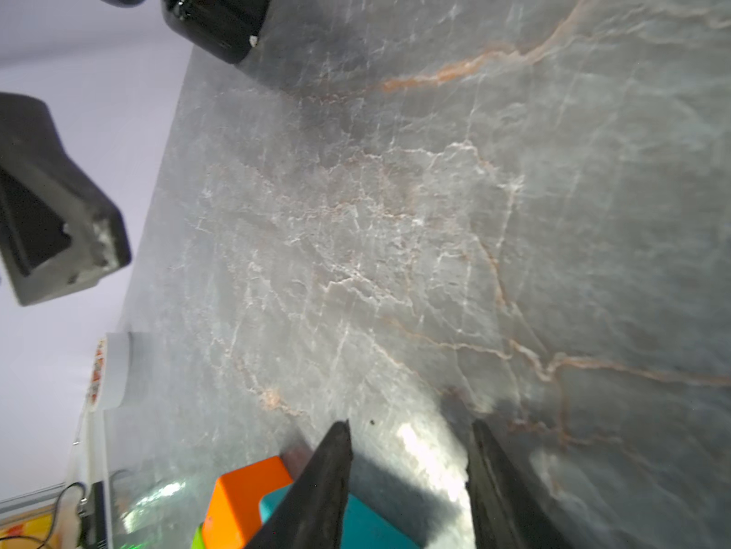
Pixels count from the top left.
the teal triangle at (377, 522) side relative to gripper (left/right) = left
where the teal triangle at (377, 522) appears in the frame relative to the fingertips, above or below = below
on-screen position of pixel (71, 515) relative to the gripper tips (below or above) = below
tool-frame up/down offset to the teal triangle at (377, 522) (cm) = 4.0 down
